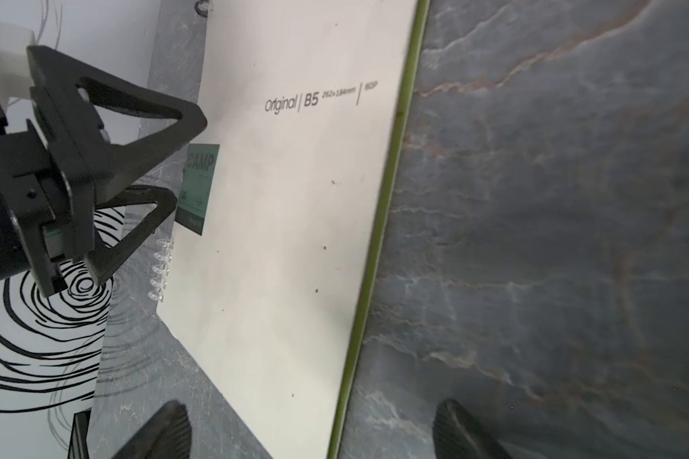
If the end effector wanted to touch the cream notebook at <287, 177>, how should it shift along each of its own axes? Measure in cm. Left 1.3 cm, then up 3.6 cm, then forward 8.7 cm.
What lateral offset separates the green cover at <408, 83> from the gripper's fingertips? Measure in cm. Right 3.2 cm.
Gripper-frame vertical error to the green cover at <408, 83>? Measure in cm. Up 7.7 cm.
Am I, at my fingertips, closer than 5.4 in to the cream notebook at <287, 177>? Yes.
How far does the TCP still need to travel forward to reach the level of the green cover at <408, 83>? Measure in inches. 2.5 in.
